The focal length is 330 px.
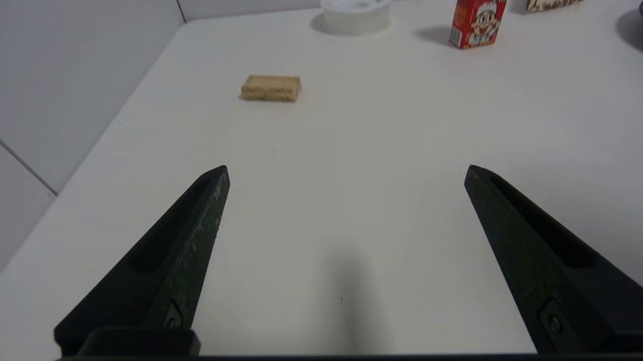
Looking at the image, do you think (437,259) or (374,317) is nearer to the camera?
(374,317)

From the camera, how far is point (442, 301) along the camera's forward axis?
19.7 centimetres

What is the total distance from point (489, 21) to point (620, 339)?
42.1 cm

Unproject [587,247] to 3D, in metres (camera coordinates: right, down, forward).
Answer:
(0.067, 0.017, 0.079)

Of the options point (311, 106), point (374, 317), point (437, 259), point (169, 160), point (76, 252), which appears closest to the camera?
point (374, 317)

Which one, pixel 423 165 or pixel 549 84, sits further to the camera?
pixel 549 84

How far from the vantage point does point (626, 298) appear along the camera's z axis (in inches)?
2.61

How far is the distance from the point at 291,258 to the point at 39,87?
0.27 meters

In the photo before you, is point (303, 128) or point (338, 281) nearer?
point (338, 281)

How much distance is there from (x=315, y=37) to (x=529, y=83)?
0.922 ft

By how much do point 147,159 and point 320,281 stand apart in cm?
21.6

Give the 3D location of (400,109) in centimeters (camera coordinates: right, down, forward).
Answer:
(8.4, -7.1, 33.2)

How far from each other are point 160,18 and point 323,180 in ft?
1.32

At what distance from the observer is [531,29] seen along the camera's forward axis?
1.385 ft

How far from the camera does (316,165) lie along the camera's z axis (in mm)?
288

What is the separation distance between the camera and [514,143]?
0.931 ft

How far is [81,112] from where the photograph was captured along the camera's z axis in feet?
1.07

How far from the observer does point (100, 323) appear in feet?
0.20

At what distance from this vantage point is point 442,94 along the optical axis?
344 mm

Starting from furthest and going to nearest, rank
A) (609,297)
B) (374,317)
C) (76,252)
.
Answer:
(76,252) > (374,317) > (609,297)

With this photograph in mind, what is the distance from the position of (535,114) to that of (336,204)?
8.49 inches

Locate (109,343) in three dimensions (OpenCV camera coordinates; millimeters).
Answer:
(-37, 29, 57)

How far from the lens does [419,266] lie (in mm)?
214
